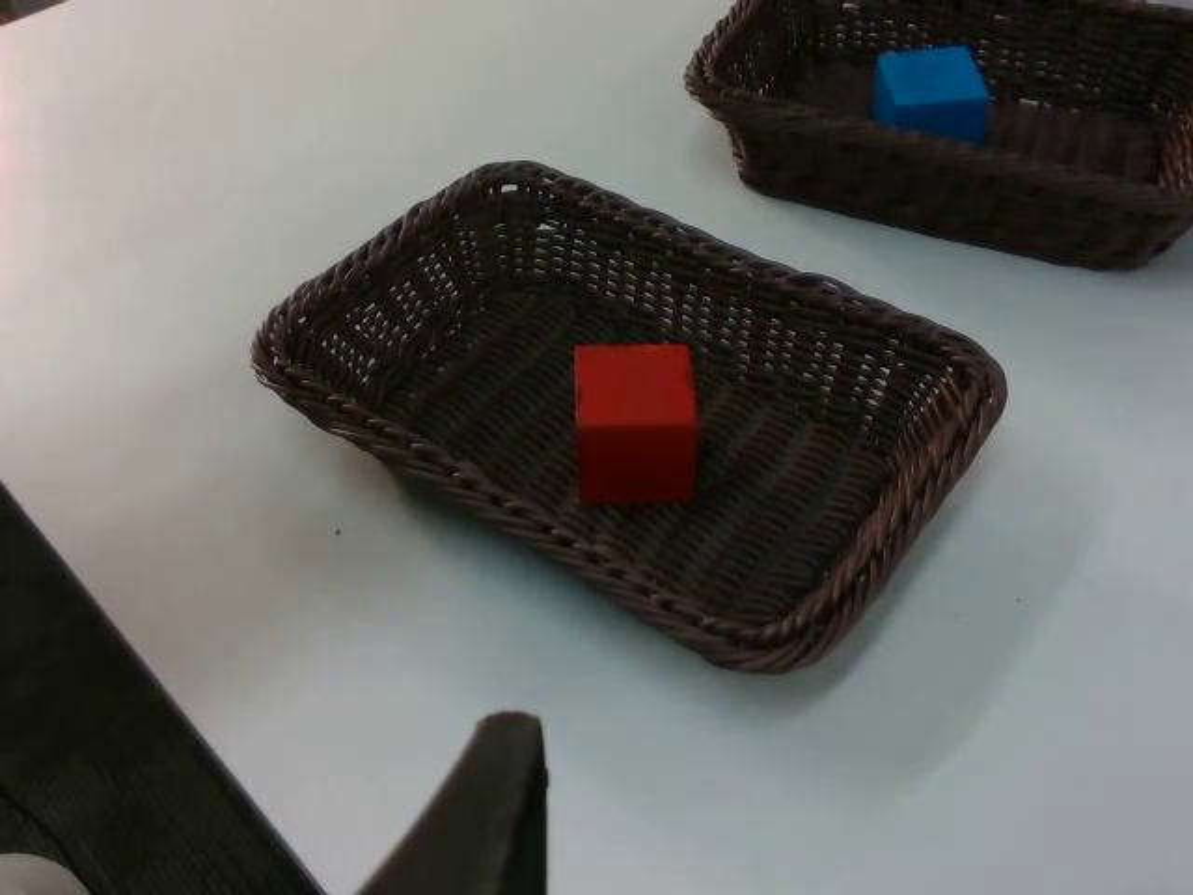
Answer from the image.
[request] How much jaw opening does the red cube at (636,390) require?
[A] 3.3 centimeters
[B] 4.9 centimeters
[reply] B
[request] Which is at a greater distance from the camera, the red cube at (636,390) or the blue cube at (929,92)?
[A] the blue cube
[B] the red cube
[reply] A
